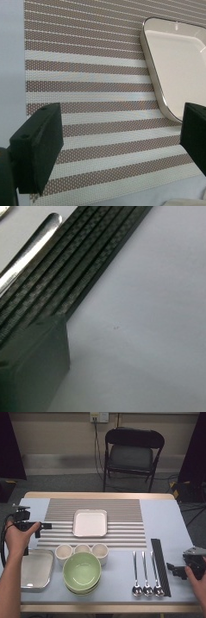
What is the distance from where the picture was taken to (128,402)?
0.093m

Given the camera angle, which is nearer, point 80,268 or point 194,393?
point 194,393

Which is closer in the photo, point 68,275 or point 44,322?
point 44,322

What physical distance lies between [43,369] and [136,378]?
0.039m

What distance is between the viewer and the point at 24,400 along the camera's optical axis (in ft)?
0.212

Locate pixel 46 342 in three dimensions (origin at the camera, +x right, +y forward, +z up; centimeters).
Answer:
(-1.6, 7.7, -1.0)

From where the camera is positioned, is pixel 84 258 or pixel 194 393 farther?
pixel 84 258

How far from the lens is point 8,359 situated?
0.065 metres

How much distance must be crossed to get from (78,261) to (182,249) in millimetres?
54

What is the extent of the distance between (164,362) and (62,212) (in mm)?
107

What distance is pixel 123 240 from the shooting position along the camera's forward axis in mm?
128

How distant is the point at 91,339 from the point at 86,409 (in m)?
0.028

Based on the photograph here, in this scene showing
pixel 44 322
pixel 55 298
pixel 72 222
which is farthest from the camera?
pixel 72 222

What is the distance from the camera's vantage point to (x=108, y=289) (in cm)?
11.9

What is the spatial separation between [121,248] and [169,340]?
56 millimetres

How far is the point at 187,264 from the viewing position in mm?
118

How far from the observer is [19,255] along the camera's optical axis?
0.447 feet

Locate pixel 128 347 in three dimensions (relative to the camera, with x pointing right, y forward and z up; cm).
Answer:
(1.1, 10.4, -1.6)

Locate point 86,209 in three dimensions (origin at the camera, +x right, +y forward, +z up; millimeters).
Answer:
(-9, 140, 55)

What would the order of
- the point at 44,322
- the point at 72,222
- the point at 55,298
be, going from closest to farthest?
the point at 44,322
the point at 55,298
the point at 72,222

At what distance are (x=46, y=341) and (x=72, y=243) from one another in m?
0.068

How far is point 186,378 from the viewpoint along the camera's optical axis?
93 millimetres

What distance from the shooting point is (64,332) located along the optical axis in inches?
3.59
